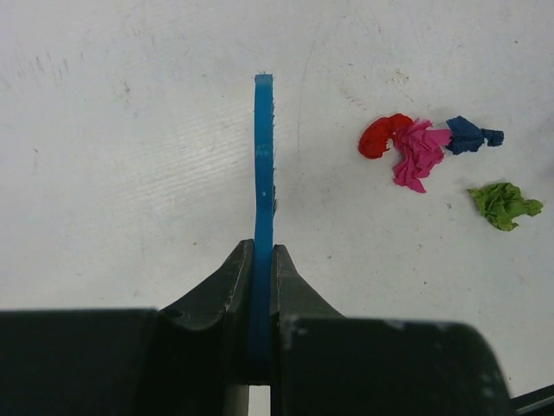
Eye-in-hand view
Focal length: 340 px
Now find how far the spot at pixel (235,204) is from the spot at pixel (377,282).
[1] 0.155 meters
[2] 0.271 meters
[1] 0.155 meters
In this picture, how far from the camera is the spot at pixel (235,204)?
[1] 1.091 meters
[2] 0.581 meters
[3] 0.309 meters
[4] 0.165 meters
[3] 0.309 meters
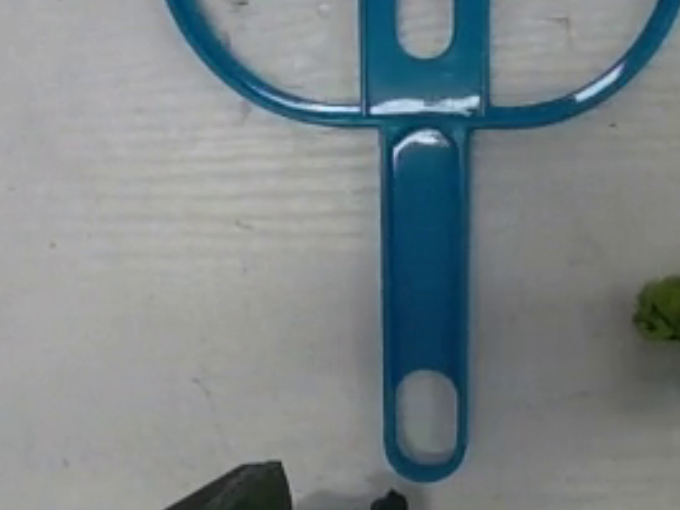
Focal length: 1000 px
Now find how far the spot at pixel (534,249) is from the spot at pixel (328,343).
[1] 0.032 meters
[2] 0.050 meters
[2] 0.050 meters
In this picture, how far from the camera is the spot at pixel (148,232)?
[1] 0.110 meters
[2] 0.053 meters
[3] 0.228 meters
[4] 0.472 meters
[3] 0.228 meters
